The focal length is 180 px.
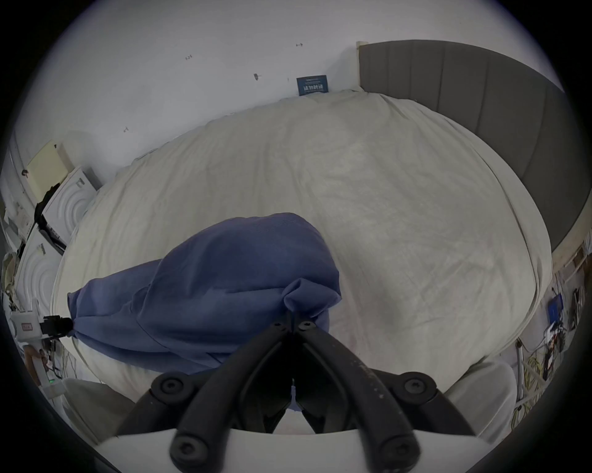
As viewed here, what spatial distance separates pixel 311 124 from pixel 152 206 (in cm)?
40.8

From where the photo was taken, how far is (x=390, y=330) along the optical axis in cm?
11.9

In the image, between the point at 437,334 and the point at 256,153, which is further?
the point at 256,153

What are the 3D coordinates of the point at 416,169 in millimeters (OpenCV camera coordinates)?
(190, -107, 221)

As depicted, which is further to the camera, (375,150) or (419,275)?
(375,150)

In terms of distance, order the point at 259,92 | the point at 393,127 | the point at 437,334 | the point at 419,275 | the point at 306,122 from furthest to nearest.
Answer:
the point at 259,92 > the point at 306,122 > the point at 393,127 > the point at 419,275 > the point at 437,334

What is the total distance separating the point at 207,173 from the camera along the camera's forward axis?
1.025 feet

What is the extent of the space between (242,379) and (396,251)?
16.7 centimetres

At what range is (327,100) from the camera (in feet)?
1.74

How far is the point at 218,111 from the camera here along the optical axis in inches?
31.49

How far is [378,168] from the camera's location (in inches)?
9.18

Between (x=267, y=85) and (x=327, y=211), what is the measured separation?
39.74 inches

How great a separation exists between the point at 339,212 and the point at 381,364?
0.16 m

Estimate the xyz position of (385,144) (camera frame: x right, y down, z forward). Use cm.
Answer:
(16.3, -16.9, 26.6)

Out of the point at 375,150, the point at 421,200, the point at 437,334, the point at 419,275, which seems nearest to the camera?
the point at 437,334

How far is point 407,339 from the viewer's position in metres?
0.11

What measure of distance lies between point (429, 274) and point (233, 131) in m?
0.58

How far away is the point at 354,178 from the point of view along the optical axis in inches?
8.99

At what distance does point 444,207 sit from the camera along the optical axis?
173 mm

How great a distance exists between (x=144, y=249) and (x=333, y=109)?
0.57 meters

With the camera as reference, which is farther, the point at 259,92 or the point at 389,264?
the point at 259,92

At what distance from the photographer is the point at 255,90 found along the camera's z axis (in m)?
0.75

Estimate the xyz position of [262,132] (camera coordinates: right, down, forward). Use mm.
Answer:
(-85, -262, 384)
